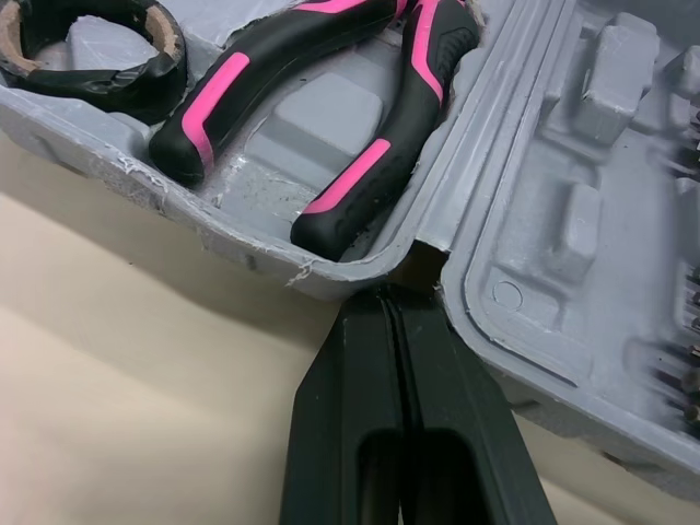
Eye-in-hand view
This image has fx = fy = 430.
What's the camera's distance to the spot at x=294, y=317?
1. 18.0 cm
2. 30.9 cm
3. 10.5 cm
3.
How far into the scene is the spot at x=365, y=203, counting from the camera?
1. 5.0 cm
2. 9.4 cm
2.
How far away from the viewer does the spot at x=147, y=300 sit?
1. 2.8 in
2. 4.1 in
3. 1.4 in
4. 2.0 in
2.
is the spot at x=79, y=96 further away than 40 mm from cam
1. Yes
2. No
1.
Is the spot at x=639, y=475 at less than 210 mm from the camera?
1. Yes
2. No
1.
